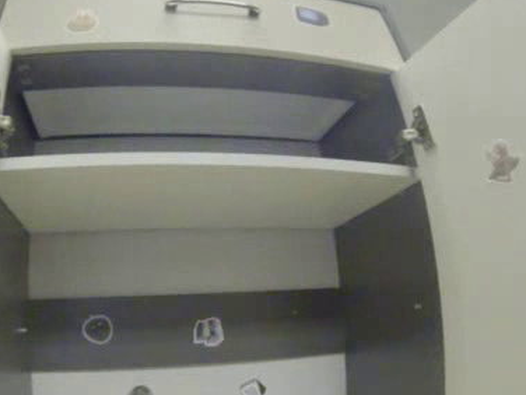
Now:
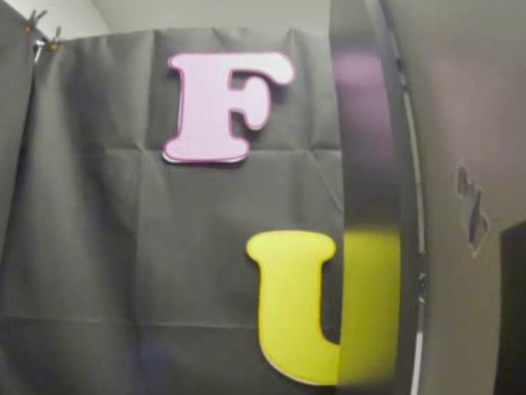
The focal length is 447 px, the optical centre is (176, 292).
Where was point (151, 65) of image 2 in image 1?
out of view
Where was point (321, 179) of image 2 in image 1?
hidden
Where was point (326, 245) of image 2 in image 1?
hidden
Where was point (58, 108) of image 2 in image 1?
out of view
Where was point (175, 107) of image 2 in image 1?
out of view
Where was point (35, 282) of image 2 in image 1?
out of view
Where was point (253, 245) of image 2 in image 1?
out of view
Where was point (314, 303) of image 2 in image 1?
hidden
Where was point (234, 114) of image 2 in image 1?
out of view
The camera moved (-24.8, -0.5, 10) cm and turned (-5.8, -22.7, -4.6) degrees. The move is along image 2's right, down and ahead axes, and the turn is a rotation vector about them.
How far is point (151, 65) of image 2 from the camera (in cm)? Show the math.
Match in image 1: out of view, so can't triangulate
Estimated depth ≈ 120.7 cm
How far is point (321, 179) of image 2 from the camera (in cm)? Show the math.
Match in image 1: hidden, so can't triangulate
Estimated depth ≈ 101.6 cm
